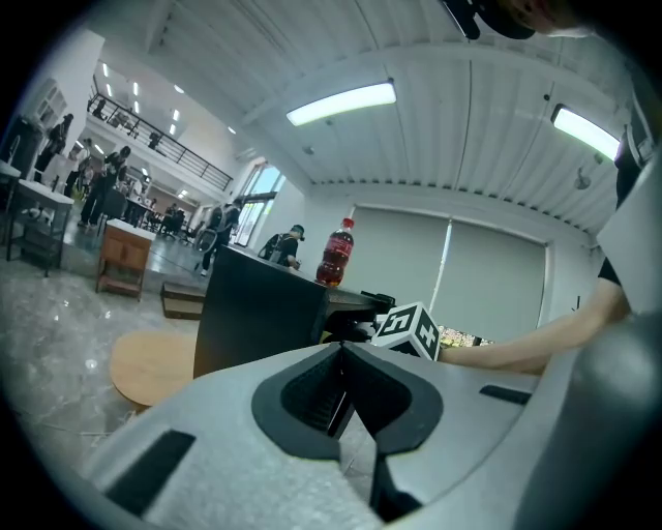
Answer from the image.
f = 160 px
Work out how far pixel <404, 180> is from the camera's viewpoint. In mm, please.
~2256 millimetres.
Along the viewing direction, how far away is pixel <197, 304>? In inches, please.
~64.2 inches.
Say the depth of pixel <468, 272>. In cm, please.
~188.3 centimetres.
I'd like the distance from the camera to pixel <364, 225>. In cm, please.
~276.3 centimetres.
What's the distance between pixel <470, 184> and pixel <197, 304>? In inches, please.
~162.1 inches.
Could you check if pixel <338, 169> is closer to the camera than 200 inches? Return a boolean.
True
